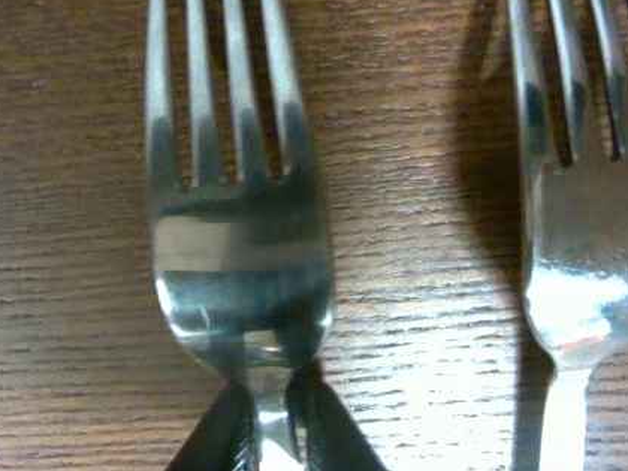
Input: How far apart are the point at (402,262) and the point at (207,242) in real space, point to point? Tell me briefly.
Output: roughly 38 mm
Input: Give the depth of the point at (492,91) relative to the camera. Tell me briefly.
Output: 84 mm.
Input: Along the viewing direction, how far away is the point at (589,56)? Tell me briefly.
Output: It's roughly 80 mm from the lens.
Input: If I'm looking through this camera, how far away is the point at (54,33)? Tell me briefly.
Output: It's 76 mm away.
